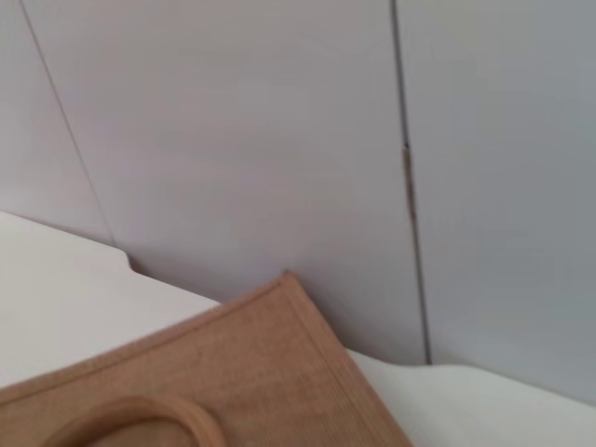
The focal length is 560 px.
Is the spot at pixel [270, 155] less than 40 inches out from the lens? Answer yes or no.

Yes.

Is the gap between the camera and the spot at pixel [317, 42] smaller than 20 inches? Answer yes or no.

Yes.

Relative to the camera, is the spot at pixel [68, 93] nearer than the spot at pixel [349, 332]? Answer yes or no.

No.

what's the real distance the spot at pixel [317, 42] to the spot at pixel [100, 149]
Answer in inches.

12.3

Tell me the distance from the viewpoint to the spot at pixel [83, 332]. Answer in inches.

21.0

